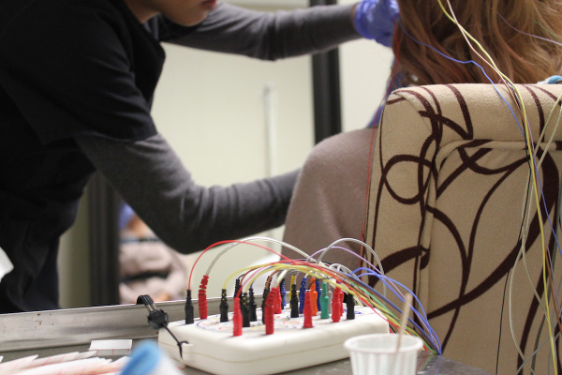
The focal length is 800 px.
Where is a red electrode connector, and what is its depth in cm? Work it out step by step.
Pixel: (270, 310)
Opposite edges: (267, 334), (273, 287)
Apparent span = √((273 - 267)² + (334 - 287)²) = 47 px
Actual span ≈ 3.9 cm
Distance = focal length × actual span / apparent span = 800 × 3.9 / 47 = 66.4 cm
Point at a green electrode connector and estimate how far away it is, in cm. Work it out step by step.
Pixel: (324, 302)
Opposite edges: (324, 282), (324, 318)
Apparent span = 318 - 282 = 36 px
Actual span ≈ 3.2 cm
Distance = focal length × actual span / apparent span = 800 × 3.2 / 36 = 71.1 cm
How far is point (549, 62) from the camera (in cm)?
101.9
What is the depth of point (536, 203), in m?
0.81
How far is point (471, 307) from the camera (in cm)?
82.4
